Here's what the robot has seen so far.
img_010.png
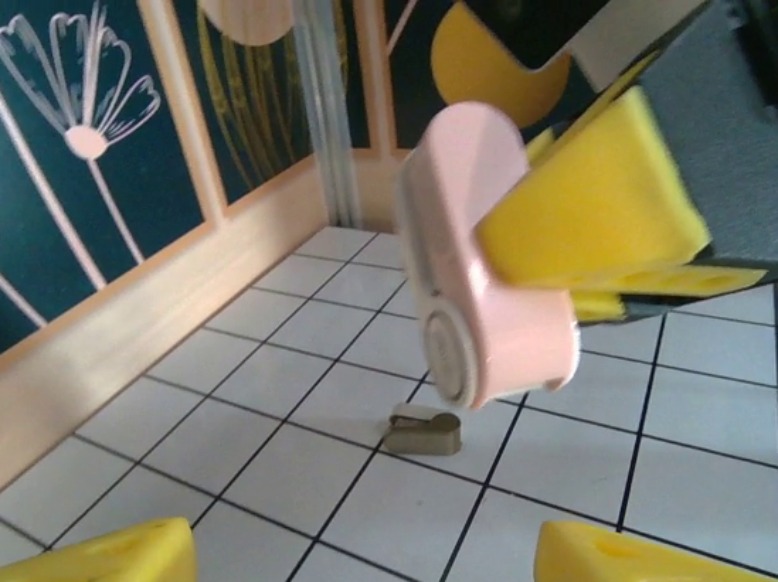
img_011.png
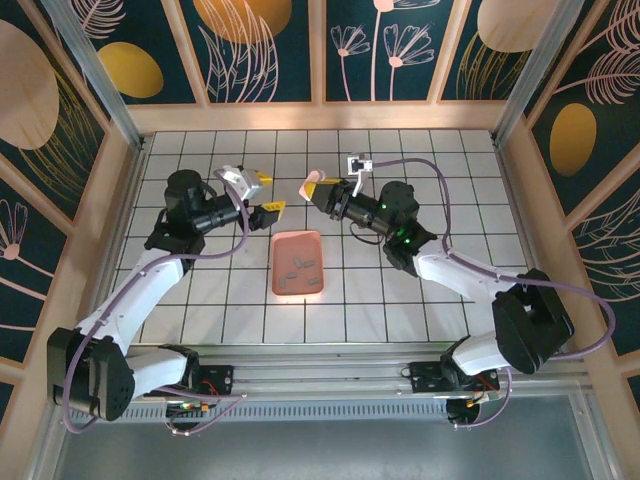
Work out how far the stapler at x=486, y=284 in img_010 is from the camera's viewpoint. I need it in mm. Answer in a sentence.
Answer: The photo places the stapler at x=486, y=284 in img_010 at a depth of 114 mm.
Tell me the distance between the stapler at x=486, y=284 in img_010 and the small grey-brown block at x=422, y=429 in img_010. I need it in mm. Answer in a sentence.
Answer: The distance separating the stapler at x=486, y=284 in img_010 and the small grey-brown block at x=422, y=429 in img_010 is roughly 376 mm.
